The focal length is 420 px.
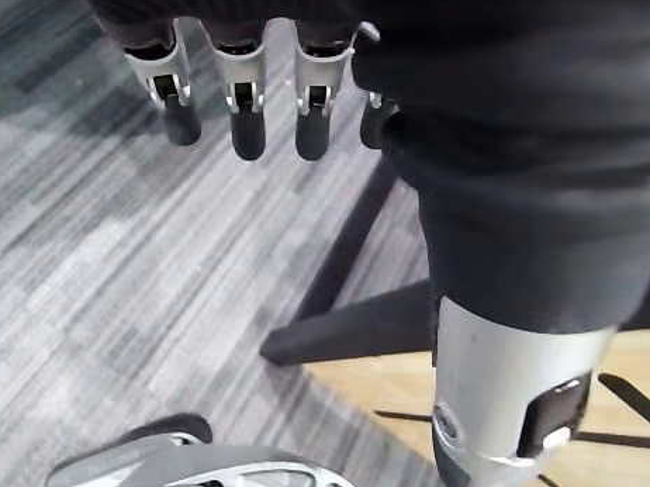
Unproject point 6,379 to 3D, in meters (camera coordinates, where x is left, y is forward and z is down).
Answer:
(0.374, 0.469, 0.159)

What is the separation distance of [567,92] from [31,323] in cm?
60.4

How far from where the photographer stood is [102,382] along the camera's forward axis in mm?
509

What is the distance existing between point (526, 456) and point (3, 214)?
636 mm

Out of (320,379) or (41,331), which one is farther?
(320,379)

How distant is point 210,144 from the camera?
0.69m

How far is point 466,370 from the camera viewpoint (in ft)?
0.29

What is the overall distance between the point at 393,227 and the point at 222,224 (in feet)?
1.02

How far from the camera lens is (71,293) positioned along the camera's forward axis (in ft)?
1.73

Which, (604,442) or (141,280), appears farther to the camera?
(141,280)

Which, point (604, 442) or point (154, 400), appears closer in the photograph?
point (604, 442)

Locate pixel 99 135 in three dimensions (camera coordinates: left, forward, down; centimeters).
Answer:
(33.5, 61.4, -16.0)

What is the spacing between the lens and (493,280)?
0.240 feet

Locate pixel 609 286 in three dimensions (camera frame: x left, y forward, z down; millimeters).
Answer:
(-43, 69, 7)

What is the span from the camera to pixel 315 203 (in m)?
0.73

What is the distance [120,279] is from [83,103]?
278mm

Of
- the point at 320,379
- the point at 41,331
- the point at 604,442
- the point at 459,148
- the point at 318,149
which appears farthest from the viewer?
the point at 320,379

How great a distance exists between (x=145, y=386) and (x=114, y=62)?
1.645 ft

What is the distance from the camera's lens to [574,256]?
0.07 metres

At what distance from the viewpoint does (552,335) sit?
0.08 metres

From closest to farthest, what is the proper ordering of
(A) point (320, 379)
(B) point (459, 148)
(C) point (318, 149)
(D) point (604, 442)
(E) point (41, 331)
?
(B) point (459, 148)
(C) point (318, 149)
(D) point (604, 442)
(E) point (41, 331)
(A) point (320, 379)

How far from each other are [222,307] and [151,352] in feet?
0.38

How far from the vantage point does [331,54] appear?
0.464 feet
